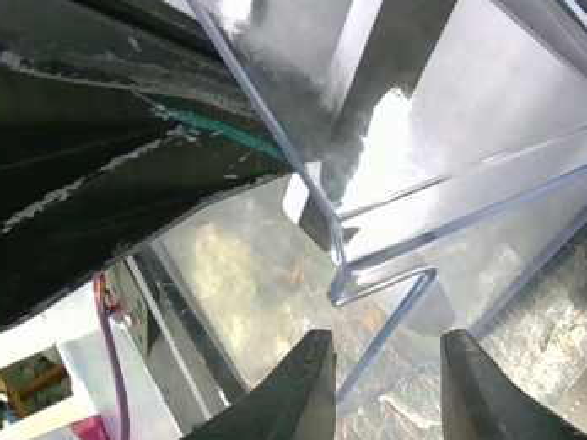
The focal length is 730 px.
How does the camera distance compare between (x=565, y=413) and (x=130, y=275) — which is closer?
(x=565, y=413)

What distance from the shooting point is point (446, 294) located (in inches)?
6.66

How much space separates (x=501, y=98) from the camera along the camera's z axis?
12.9cm

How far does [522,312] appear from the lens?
0.153 metres

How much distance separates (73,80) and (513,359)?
109 millimetres

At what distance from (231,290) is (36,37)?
0.227 metres

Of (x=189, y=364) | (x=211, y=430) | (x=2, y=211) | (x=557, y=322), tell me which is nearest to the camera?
(x=211, y=430)

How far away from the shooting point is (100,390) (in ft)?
2.524

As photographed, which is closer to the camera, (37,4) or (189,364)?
(37,4)

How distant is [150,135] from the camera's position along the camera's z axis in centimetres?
13.1

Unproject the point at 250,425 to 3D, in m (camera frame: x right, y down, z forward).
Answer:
(-0.005, 0.026, 0.093)

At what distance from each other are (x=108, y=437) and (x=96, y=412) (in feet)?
0.141

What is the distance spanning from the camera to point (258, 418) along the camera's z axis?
0.096m

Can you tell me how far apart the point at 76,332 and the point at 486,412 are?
2.389ft

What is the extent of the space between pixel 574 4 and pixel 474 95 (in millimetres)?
25

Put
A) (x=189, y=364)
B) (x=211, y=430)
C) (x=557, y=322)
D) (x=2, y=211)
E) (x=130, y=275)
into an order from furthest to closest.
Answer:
1. (x=130, y=275)
2. (x=189, y=364)
3. (x=557, y=322)
4. (x=2, y=211)
5. (x=211, y=430)

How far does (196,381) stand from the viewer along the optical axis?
0.412m

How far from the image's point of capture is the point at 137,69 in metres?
0.115

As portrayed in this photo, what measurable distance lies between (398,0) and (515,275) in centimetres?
6.2

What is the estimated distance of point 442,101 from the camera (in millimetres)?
141

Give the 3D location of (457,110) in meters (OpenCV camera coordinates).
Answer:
(0.032, -0.021, 0.138)

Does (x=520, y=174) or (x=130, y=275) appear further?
(x=130, y=275)

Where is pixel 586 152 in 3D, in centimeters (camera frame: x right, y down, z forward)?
(5.0, -1.2, 12.0)
